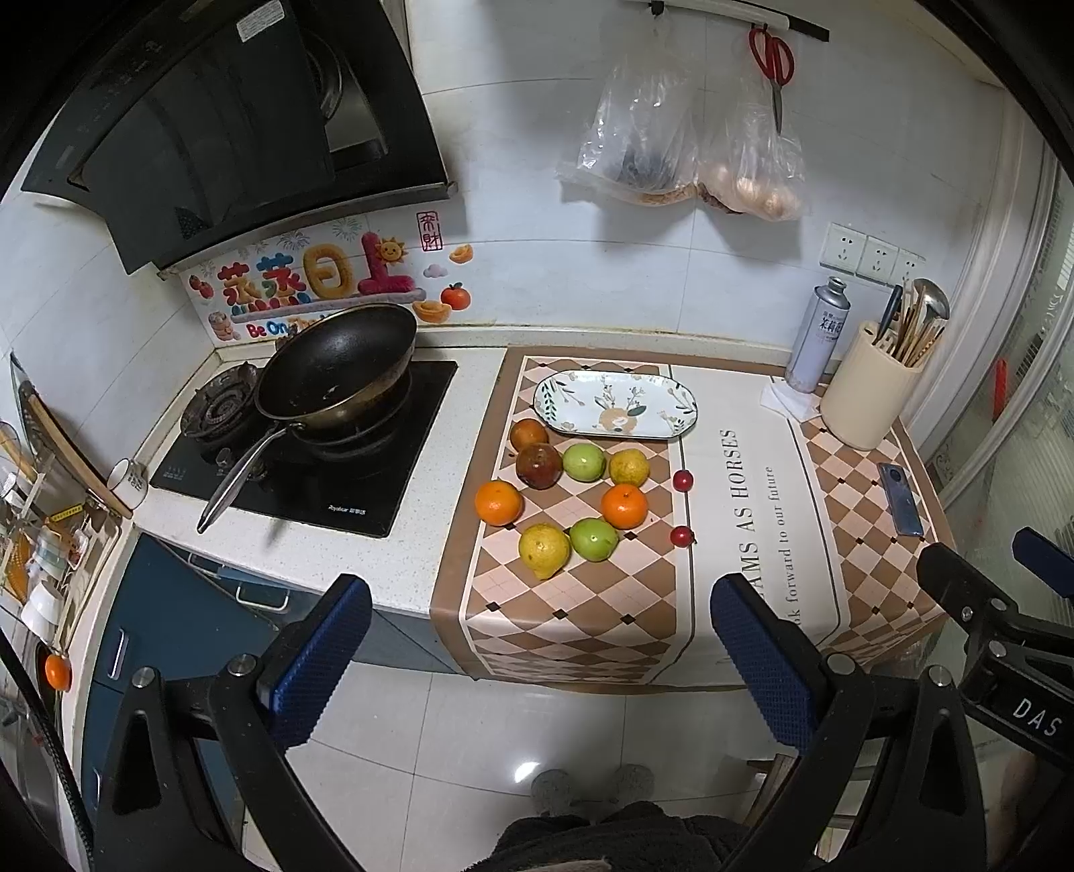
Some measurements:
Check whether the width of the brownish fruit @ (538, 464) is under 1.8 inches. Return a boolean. false
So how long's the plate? 11.0 inches
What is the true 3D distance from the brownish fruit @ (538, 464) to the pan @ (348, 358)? 17.6 inches
